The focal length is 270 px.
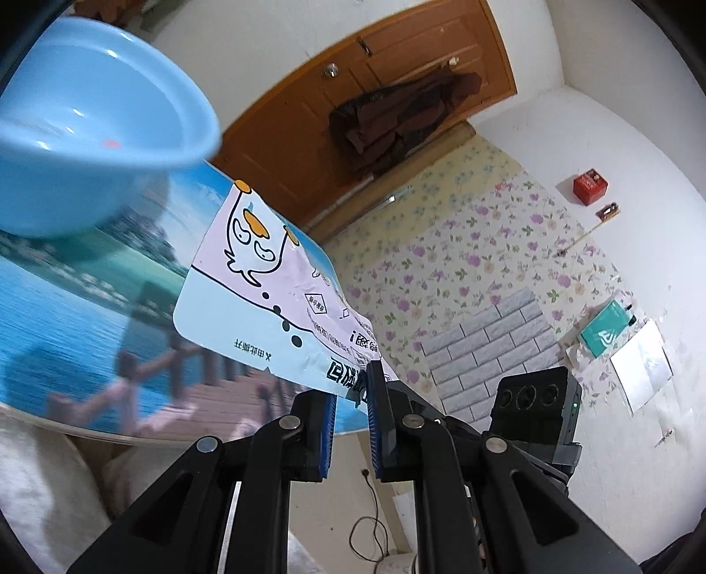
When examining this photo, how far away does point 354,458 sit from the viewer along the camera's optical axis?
1.14 m

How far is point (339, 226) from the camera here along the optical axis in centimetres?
171.4

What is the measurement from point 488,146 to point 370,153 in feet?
2.63

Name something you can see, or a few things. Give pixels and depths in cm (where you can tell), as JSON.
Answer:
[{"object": "wooden door", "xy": [382, 60]}, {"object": "light blue plastic basin", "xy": [88, 132]}, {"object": "floral wall", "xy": [463, 265], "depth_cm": 127.9}, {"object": "cartoon duck", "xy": [254, 247], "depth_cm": 10.2}]

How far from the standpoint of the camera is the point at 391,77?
3.779ft

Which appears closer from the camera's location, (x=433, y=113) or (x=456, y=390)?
(x=456, y=390)

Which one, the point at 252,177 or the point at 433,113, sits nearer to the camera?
the point at 433,113

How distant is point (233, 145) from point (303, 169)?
469 mm

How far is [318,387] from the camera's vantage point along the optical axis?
97 millimetres

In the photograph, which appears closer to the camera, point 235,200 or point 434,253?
point 235,200

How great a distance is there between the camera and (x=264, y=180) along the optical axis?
1.51m

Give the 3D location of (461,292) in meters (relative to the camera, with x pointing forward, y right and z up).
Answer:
(1.241, 0.529, 0.037)

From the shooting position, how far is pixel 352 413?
0.29 metres

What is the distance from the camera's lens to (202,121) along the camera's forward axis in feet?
0.53

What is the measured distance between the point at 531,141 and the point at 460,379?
1508 mm

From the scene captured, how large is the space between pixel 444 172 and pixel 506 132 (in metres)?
0.57

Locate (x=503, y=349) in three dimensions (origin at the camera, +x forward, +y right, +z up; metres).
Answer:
(1.046, 0.663, -0.220)

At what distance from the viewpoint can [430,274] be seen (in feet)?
4.46
